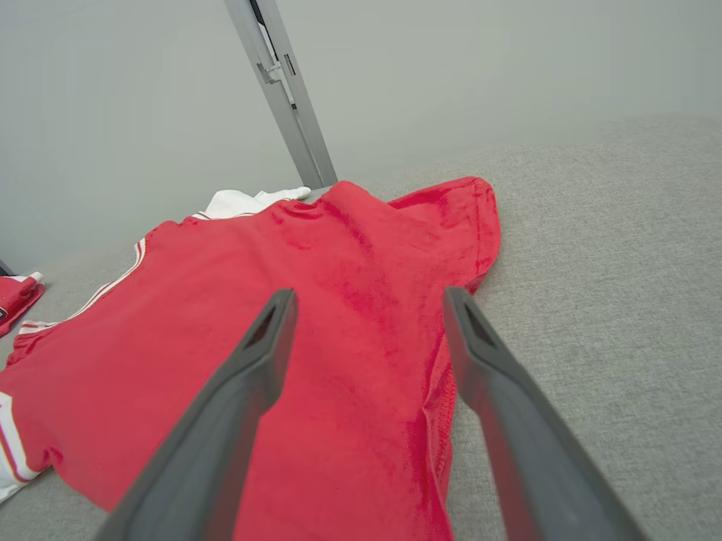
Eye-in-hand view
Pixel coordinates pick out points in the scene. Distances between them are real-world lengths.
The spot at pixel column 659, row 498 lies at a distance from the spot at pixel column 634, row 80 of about 71 cm.
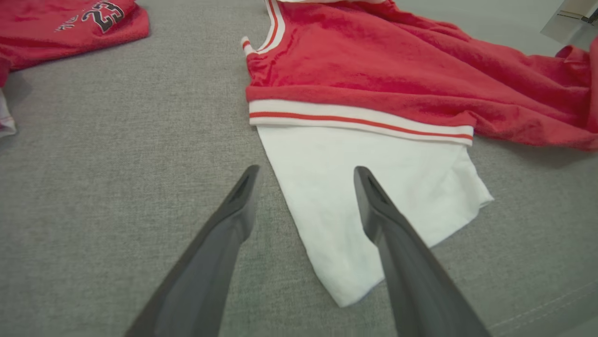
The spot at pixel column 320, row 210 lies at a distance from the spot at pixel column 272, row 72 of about 12 cm.
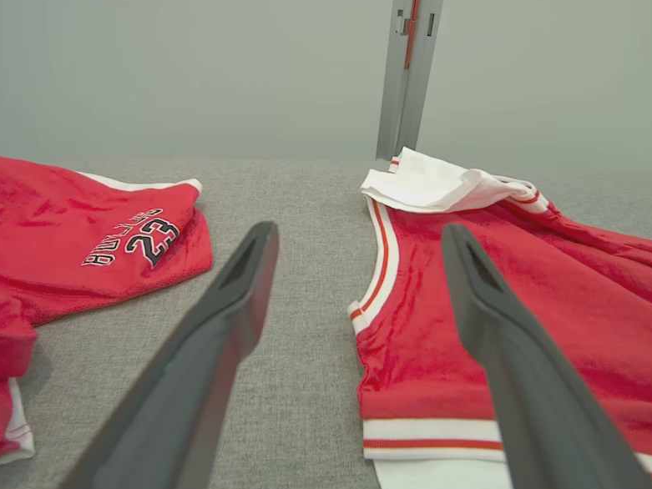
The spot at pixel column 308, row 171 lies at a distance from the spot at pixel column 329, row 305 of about 20 cm.
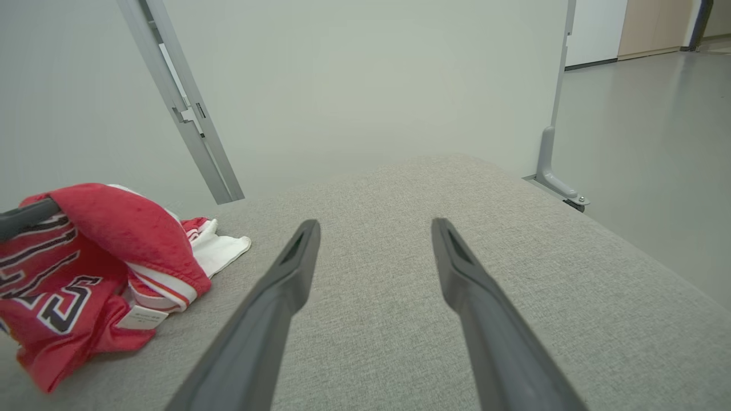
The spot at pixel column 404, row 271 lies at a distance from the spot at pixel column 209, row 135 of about 63 cm.
